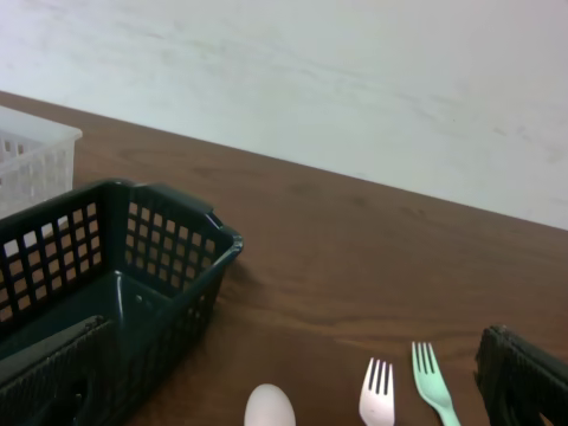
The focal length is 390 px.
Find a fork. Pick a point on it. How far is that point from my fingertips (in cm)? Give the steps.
Where the fingertips would meet: pixel (293, 352), depth ≈ 9.5 cm
Fork: pixel (375, 401), depth ≈ 28.0 cm
Forward = object depth - fingertip depth = 28.0 - 9.5 = 18.5 cm
Right of the fingertips ≈ 5.9 cm
Down from the fingertips ≈ 10.5 cm
Straight-line distance = √(forward² + right² + down²) = √(18.5² + 5.9² + 10.5²) = 22.1 cm
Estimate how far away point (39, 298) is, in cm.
27.0
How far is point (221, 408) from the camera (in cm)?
25.2
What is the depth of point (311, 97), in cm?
55.4
